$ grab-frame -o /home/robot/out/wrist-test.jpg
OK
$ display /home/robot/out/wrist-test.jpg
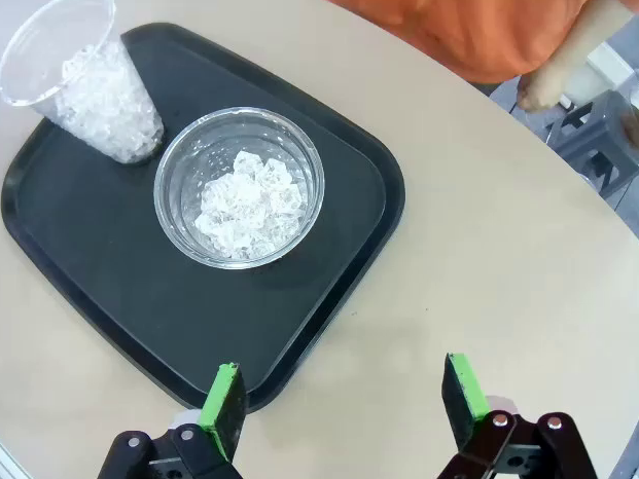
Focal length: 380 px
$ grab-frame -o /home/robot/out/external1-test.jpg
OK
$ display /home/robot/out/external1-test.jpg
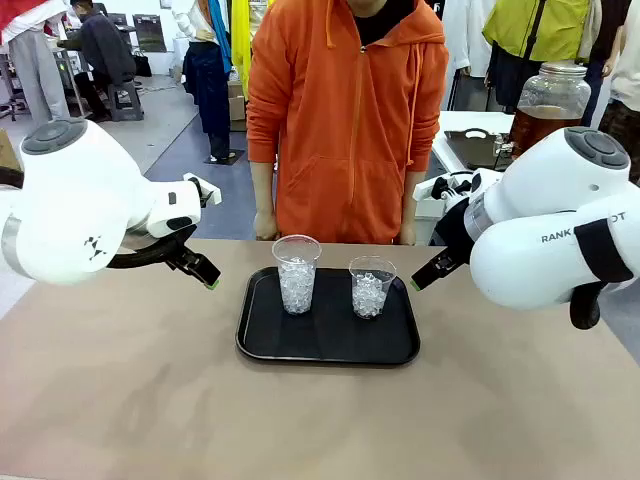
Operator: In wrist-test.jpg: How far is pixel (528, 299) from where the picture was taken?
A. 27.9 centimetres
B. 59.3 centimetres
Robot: A.
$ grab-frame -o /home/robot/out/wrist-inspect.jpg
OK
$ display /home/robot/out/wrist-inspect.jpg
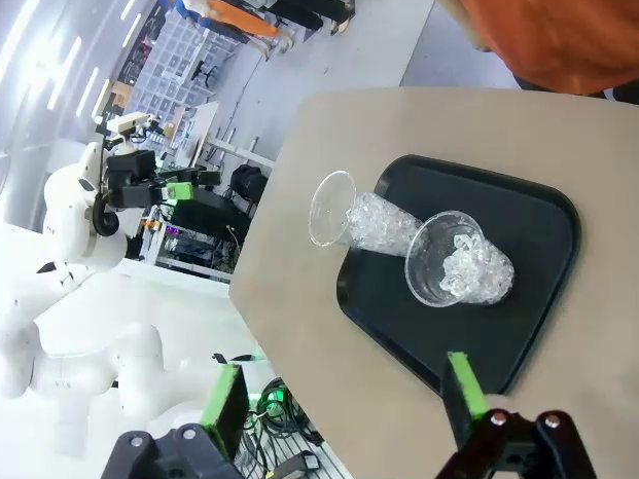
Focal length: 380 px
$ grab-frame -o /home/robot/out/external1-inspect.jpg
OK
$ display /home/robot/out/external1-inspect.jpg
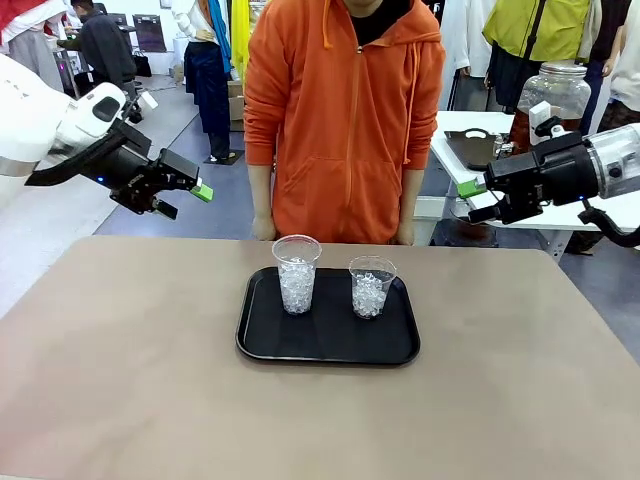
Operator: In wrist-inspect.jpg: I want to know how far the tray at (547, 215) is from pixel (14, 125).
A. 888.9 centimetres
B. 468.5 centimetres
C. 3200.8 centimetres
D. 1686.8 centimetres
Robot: B.
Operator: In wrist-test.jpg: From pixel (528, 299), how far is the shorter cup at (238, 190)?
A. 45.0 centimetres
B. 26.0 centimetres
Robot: B.
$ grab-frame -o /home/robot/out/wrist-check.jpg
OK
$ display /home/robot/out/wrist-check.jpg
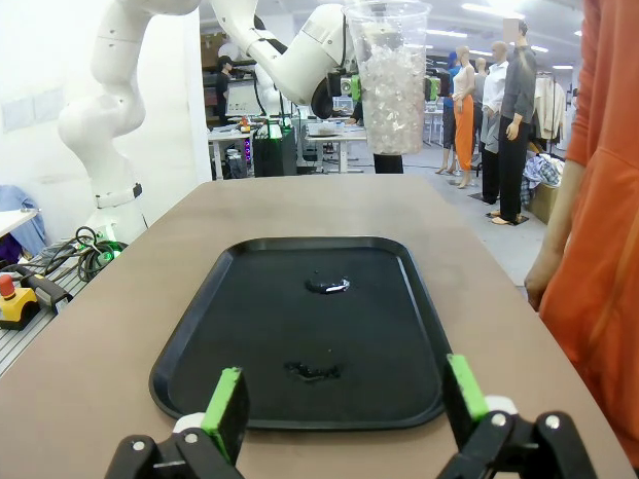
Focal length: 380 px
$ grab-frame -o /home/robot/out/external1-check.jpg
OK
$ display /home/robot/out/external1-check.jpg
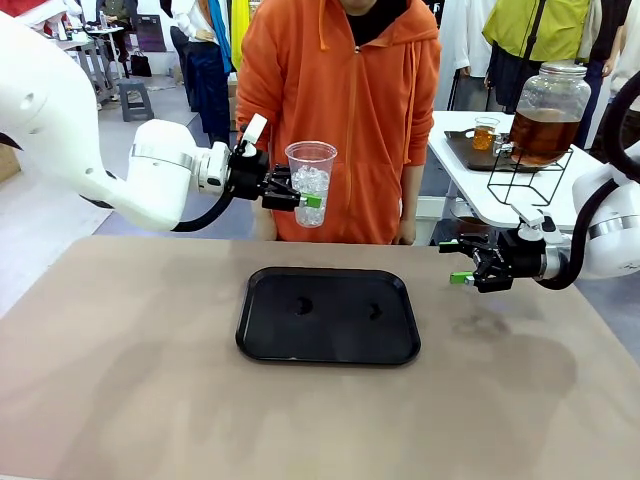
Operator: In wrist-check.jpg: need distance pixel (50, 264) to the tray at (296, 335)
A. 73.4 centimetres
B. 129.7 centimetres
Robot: A.
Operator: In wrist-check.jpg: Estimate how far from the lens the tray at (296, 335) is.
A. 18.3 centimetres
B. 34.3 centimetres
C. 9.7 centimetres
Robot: B.
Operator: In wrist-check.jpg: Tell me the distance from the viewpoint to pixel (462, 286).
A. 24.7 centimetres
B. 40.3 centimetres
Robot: B.
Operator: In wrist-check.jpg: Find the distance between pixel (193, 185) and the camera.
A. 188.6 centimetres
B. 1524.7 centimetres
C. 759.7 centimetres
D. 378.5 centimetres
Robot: A.
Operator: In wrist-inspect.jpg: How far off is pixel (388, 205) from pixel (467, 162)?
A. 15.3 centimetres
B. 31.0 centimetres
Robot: A.
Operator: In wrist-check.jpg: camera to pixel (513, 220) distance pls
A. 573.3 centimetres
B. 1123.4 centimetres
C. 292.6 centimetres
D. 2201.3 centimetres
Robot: C.
